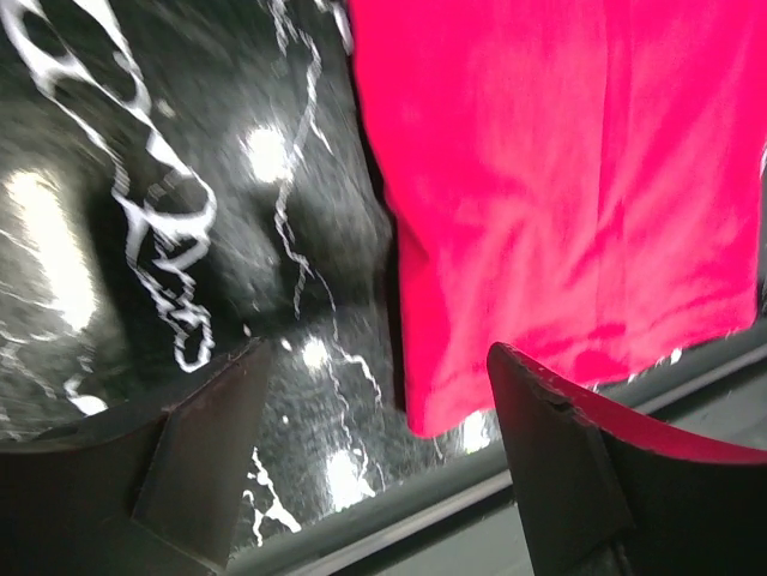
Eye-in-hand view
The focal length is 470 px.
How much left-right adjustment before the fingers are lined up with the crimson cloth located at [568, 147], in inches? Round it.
3 inches right.

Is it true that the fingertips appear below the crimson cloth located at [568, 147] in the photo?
Yes.

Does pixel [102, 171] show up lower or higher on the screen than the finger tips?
Higher.

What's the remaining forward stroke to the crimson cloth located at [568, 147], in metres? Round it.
Around 0.08 metres.

